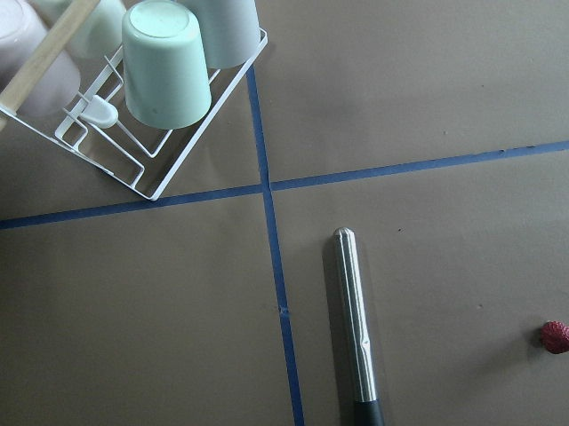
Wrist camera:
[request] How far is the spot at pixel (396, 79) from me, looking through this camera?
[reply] 46.6 centimetres
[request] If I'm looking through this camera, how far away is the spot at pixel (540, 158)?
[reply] 45.4 centimetres
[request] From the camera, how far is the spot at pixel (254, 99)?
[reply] 46.3 centimetres
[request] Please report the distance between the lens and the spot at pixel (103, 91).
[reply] 46.0 centimetres
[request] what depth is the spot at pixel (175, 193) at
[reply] 44.9 centimetres
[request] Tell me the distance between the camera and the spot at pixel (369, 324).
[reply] 43.1 centimetres
